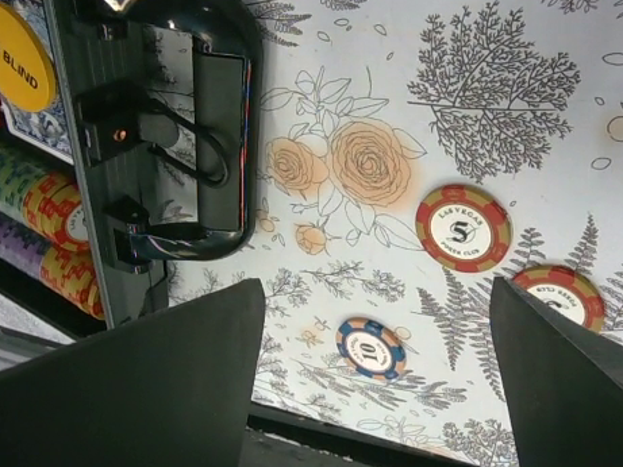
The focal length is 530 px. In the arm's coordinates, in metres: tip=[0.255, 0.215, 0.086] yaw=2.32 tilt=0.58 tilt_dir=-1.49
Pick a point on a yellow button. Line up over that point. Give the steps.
Yellow button: at (11, 53)
Going straight down, the gripper lands at: (462, 188)
Gap right in the picture ≈ -0.194 m
Gap up in the picture ≈ 0.041 m
Picture right, in the arm's axes = (cos(yaw), sin(yaw)) = (cos(2.32), sin(2.32)) = (-0.681, 0.732)
Picture up, in the arm's axes = (-sin(yaw), cos(yaw)) = (-0.732, -0.681)
Move = gap right · picture right + gap up · picture up = -0.194 · (-0.681, 0.732) + 0.041 · (-0.732, -0.681) = (0.102, -0.170) m
Target = tip + move = (0.255, 0.215) + (0.102, -0.170) = (0.357, 0.045) m
Length of the move = √(0.102² + (-0.170)²) = 0.198 m
Lined up before the move (within 0.02 m)? 0.198 ≥ 0.02, so no
